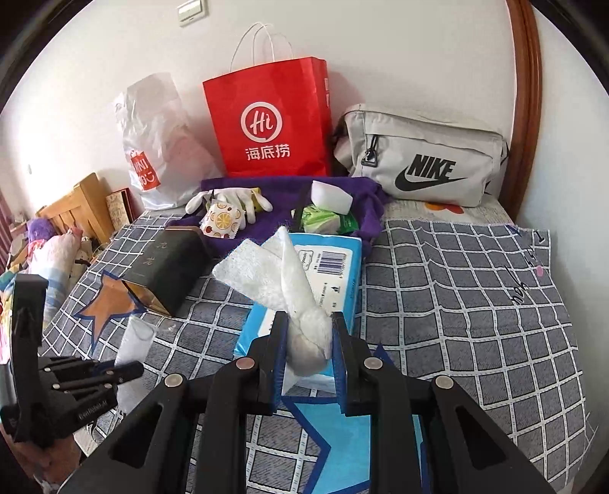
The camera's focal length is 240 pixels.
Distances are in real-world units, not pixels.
**How far is pixel (214, 86) located from pixel (471, 154)?**
51.1cm

**How far away does pixel (242, 83) sit from the point where this was shot?**
35.4cm

**Tell me the distance between the camera and pixel (345, 349).**
8.3cm

